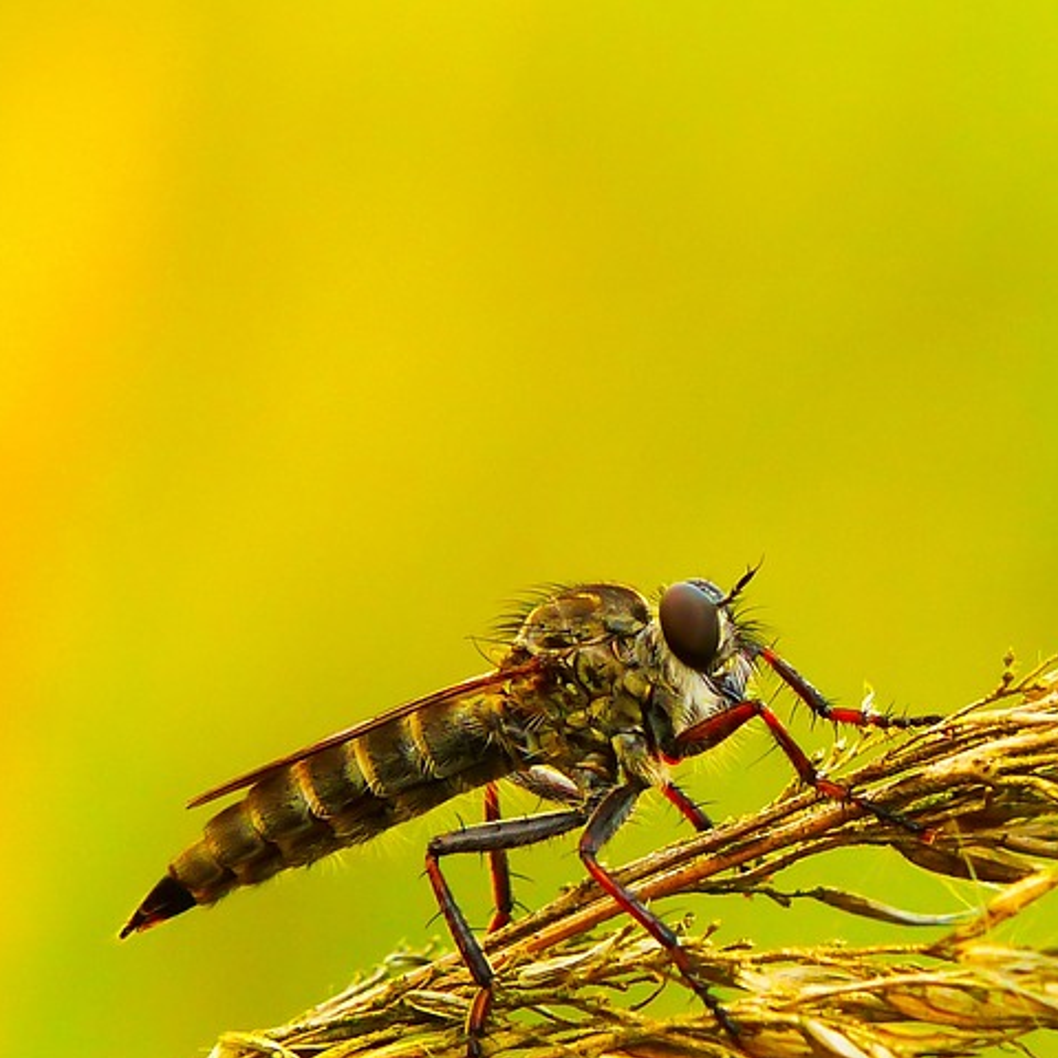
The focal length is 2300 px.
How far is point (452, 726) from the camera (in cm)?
5.9
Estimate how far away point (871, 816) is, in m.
0.04
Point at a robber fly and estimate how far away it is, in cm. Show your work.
Location: (536, 739)
Edges: (124, 924), (931, 715)
Span in pixels = sqrt((931 - 124)**2 + (924 - 715)**2) = 834 px
Actual span ~ 2.1 cm
Distance = focal length * actual span / span in pixels = 2300 * 2.1 / 834 = 5.8 cm
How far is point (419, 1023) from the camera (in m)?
0.04
